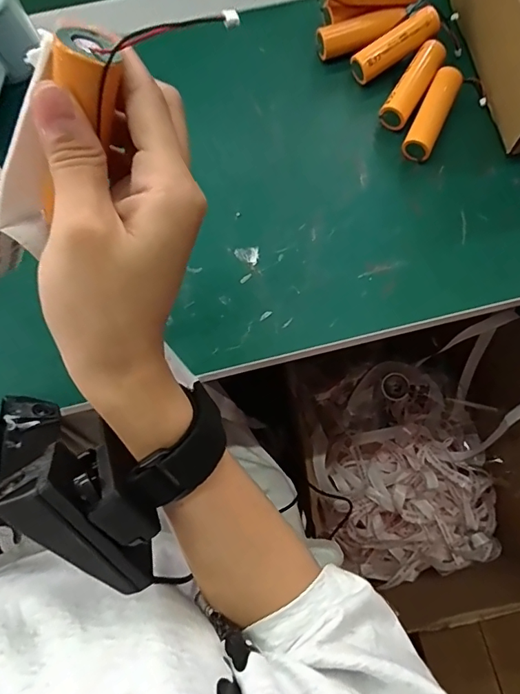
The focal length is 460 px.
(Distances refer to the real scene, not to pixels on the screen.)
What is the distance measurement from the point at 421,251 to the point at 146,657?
0.299 meters

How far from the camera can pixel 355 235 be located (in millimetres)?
344

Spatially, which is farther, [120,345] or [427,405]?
[427,405]

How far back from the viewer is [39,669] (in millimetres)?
198

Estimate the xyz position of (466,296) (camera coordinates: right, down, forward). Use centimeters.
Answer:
(15.0, -3.7, 32.4)

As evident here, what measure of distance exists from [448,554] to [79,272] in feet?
2.718

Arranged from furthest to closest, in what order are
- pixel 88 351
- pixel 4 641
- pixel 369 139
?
pixel 369 139 > pixel 4 641 > pixel 88 351

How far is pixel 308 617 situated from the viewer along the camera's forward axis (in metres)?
0.233

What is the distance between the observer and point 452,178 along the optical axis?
1.147 ft

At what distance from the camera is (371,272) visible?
1.100ft

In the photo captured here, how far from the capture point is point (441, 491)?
790 millimetres

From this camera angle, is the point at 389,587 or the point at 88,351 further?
the point at 389,587

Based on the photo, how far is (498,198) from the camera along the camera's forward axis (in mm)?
344

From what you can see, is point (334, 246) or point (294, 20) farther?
point (294, 20)

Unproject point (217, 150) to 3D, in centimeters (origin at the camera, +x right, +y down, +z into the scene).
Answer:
(-3.2, -15.3, 36.8)

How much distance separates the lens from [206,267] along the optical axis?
1.135 ft

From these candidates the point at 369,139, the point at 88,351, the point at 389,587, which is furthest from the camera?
the point at 389,587

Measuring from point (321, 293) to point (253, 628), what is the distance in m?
0.216

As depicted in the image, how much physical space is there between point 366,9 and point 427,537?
2.462 feet

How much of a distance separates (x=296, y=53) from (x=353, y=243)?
0.584 feet

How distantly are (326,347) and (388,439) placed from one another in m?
0.501

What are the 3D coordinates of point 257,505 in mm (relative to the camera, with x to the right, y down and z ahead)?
(-1, 77, 222)

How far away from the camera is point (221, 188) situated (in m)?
0.358
